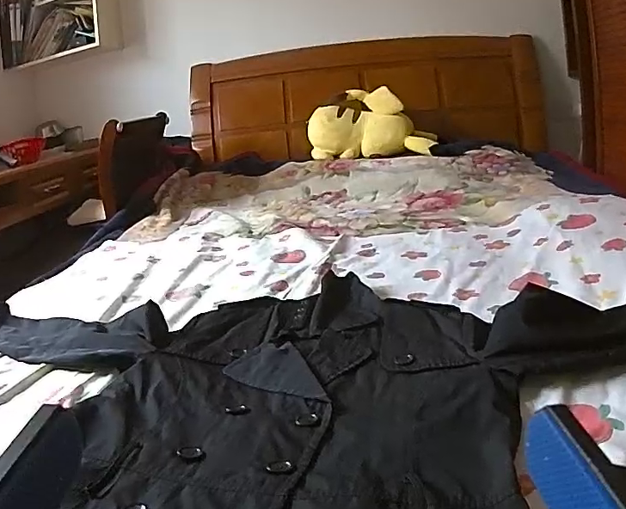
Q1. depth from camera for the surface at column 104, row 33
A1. 2.06 metres

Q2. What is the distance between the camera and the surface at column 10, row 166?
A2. 1.71 metres

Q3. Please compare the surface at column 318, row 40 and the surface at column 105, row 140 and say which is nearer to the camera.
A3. The surface at column 105, row 140

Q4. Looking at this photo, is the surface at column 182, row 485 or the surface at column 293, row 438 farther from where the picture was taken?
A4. The surface at column 293, row 438

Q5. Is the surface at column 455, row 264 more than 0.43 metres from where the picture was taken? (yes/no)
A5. Yes

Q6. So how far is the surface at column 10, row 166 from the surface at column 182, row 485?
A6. 1.73 metres

